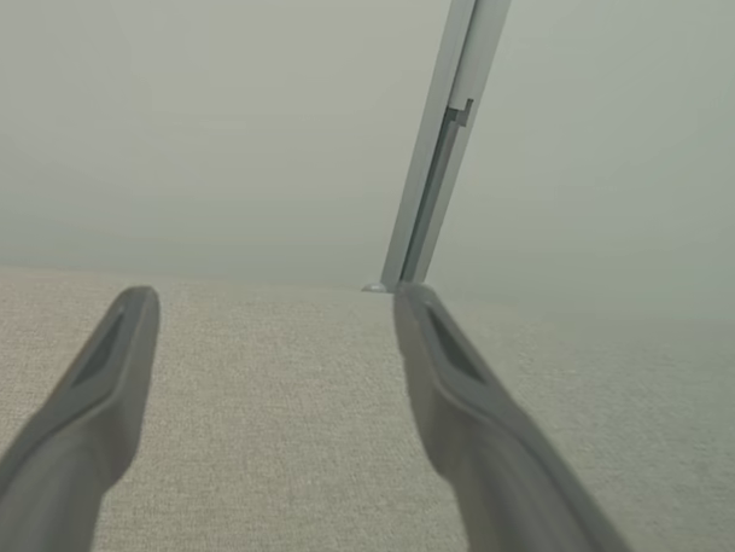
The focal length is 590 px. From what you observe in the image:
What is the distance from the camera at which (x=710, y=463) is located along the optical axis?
1.215 feet

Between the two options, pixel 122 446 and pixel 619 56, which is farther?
pixel 619 56

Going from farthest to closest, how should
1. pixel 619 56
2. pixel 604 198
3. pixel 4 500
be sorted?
pixel 604 198, pixel 619 56, pixel 4 500

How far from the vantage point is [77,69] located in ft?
1.989

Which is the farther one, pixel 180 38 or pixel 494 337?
pixel 180 38

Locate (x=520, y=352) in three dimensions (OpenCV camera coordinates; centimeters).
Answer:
(10.9, 5.6, 44.7)

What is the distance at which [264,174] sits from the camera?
2.360ft

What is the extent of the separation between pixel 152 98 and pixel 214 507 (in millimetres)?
526

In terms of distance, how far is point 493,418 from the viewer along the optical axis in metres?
0.079

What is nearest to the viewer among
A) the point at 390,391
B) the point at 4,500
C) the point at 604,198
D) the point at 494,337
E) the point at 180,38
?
the point at 4,500

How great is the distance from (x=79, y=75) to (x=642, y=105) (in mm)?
708

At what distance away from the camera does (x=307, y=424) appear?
0.311 meters

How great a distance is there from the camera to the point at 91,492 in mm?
69

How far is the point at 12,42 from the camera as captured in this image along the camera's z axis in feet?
1.884

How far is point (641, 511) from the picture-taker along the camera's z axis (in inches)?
12.37

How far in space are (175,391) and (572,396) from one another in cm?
25.2

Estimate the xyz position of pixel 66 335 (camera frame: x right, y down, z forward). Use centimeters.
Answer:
(-18.4, 3.7, 34.2)

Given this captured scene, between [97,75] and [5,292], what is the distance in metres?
0.339

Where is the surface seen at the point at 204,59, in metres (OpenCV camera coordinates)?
(-0.182, -0.243, 0.641)

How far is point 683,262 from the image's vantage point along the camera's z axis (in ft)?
3.140

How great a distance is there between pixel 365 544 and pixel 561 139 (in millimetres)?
684

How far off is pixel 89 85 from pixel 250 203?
232 mm

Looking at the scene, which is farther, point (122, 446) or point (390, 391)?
point (390, 391)
